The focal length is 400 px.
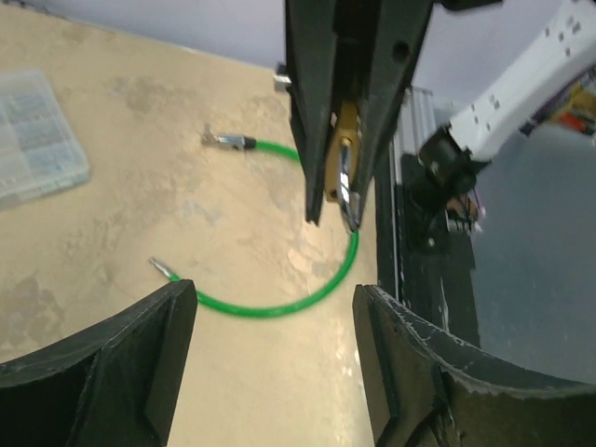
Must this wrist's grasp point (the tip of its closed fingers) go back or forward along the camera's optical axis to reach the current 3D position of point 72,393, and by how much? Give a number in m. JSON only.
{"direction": "back", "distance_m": 0.082}

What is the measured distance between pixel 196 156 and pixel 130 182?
10.6 cm

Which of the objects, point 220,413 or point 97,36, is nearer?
point 220,413

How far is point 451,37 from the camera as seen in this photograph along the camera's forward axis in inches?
29.24

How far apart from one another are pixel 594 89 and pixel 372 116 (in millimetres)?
1135

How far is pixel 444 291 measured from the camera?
58.7cm

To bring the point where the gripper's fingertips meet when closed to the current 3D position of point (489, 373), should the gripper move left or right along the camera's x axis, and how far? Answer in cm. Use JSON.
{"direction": "right", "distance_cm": 4.1}

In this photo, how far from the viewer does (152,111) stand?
646mm

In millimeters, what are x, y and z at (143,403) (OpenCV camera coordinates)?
(-38, 45, 99)

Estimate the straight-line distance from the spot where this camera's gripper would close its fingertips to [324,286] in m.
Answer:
0.408

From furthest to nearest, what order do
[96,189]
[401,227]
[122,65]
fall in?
1. [122,65]
2. [401,227]
3. [96,189]

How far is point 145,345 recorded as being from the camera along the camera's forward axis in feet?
0.325

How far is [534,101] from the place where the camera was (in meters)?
0.467

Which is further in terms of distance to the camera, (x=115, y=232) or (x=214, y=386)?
(x=115, y=232)

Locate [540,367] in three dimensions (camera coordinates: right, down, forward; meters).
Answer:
(0.338, 0.200, 0.557)

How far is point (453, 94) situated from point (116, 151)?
665 millimetres

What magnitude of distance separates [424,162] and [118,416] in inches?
22.18

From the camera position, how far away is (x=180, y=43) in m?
0.796

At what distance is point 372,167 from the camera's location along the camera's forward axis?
18.9cm

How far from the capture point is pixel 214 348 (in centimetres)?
47.4

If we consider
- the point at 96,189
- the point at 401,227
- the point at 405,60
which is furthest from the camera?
the point at 401,227

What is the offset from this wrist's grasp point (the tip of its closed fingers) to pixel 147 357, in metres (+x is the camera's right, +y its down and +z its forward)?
(-0.029, 0.009, -0.048)

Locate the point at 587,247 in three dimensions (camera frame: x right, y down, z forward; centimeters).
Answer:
(51.2, 4.2, 70.9)

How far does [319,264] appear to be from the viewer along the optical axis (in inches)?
22.41

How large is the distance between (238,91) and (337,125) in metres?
0.582

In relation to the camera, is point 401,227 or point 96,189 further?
point 401,227

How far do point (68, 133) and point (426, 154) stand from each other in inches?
19.64
